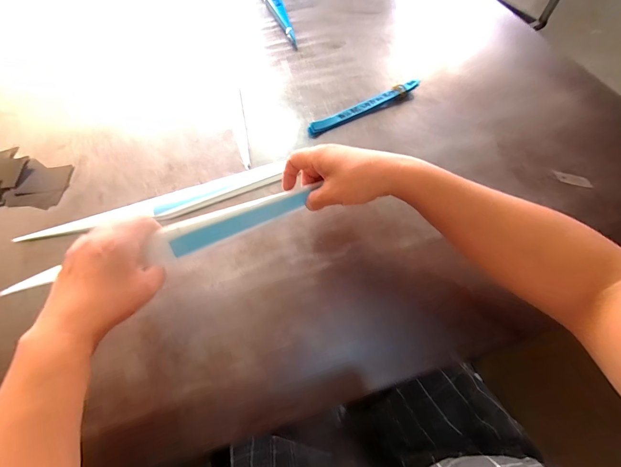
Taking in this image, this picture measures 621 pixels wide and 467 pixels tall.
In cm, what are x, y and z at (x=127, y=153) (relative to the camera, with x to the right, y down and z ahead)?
(-29.9, -13.1, 47.5)

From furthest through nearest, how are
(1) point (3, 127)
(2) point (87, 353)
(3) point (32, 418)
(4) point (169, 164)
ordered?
(1) point (3, 127) → (4) point (169, 164) → (2) point (87, 353) → (3) point (32, 418)

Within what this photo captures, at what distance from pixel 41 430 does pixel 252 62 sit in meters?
0.644

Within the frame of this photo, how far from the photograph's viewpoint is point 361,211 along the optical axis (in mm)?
402

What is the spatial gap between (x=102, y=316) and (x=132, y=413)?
0.371ft

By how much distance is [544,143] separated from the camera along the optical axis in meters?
0.476

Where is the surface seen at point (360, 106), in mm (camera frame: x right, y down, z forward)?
(86, -218, 503)

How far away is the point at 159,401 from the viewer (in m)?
0.296

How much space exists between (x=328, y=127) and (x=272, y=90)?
0.490ft

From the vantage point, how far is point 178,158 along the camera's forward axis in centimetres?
46.4

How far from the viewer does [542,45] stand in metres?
0.662

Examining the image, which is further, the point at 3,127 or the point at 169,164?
the point at 3,127

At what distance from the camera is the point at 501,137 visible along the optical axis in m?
0.467

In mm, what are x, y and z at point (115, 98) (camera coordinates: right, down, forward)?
(-383, -265, 572)

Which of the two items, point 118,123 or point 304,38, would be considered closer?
point 118,123

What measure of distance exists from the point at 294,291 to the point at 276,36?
23.53 inches

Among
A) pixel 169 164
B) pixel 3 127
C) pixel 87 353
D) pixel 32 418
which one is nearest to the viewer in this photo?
pixel 32 418

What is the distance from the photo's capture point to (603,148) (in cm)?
46.9

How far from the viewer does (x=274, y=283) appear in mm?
352

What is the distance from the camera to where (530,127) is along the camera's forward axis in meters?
0.489

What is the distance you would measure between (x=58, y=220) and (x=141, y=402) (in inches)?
11.10

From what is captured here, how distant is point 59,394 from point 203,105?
19.03 inches
